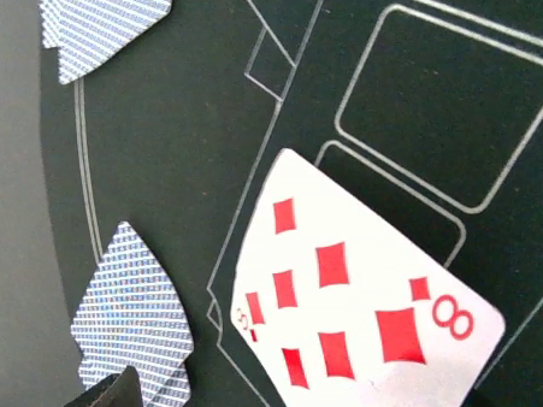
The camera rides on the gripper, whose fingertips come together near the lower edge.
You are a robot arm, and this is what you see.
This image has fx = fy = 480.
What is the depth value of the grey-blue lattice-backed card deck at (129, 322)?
0.200 m.
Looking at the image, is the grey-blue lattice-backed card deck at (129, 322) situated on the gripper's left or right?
Left.
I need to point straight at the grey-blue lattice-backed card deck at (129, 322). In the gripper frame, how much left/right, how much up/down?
Left by 0.067 m, then down by 0.047 m.
